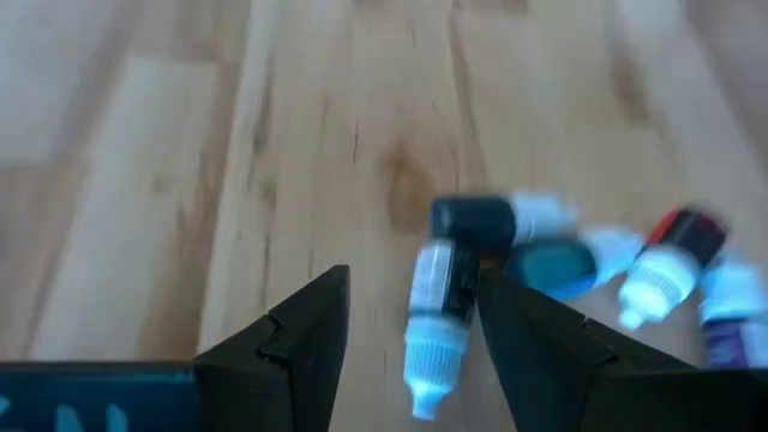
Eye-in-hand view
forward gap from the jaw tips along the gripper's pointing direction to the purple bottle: 1.7 cm
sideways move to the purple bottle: 10.9 cm right
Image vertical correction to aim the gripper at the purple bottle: down
